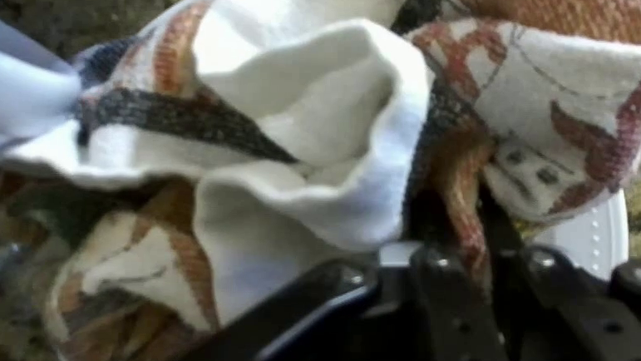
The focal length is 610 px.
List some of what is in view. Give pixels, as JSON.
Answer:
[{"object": "towel", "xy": [321, 198]}]

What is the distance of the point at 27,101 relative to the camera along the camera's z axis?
0.457ft

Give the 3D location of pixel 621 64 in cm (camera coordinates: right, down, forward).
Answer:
(5.6, -2.1, 11.0)

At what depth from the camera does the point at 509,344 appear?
12.5cm

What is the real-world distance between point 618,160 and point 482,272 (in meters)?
0.04

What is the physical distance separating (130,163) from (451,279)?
8.1 cm

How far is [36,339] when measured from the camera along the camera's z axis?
203mm

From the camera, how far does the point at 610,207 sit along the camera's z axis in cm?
19.2

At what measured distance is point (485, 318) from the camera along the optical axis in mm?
100

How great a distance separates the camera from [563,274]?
0.12m

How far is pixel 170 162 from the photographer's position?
14.7cm

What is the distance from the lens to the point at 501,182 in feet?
0.45

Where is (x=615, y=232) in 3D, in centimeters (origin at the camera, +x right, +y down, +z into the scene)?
(9.4, 1.7, 19.2)

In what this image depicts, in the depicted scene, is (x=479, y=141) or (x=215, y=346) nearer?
(x=215, y=346)

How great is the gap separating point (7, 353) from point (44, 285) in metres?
0.03

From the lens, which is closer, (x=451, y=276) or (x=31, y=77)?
(x=451, y=276)

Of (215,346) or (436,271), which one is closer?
(215,346)

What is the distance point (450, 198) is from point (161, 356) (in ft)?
0.29
